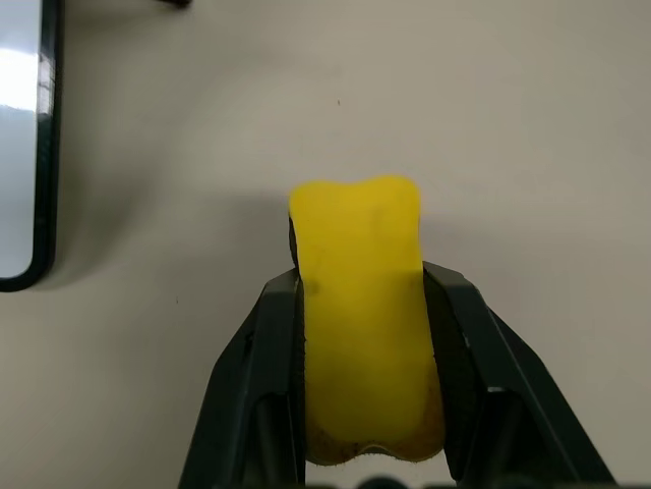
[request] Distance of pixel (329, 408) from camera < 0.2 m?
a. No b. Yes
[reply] b.
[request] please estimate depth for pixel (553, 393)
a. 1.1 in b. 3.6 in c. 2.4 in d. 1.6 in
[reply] c.
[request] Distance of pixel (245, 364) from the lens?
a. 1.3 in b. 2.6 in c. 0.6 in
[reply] b.
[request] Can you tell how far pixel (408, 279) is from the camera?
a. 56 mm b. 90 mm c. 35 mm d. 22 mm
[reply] b.
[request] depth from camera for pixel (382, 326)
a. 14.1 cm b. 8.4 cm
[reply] b.
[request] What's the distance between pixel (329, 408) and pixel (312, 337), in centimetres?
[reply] 1.4 cm.
